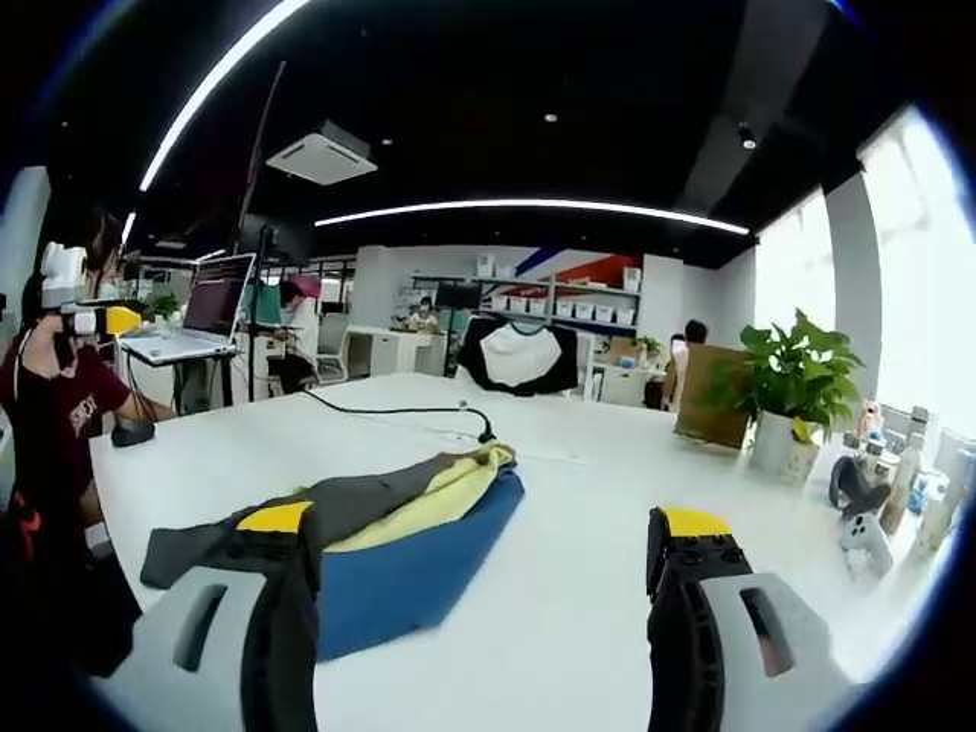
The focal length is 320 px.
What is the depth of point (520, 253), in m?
5.43
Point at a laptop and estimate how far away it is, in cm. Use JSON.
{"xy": [211, 319], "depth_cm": 64.2}
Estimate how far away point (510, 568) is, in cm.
26.4
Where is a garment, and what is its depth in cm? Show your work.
Pixel: (523, 365)
Endpoints: (460, 351), (576, 366)
Size in the image = √((576 − 460)² + (366 − 351)²) = 117 px
True size ≈ 46.2 cm
Distance = focal length × true size ÷ size in the image = 320 × 46.2 ÷ 117 = 126.4 cm
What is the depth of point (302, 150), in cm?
221.2
